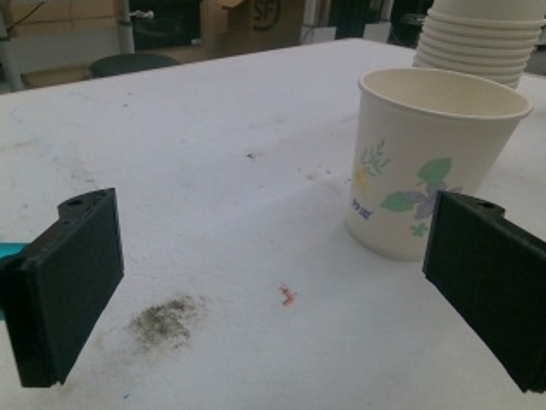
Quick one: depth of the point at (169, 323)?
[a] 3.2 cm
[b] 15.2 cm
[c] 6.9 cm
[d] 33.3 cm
b
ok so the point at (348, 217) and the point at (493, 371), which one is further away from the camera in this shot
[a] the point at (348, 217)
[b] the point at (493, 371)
a
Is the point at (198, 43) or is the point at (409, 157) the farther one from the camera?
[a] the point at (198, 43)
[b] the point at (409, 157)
a
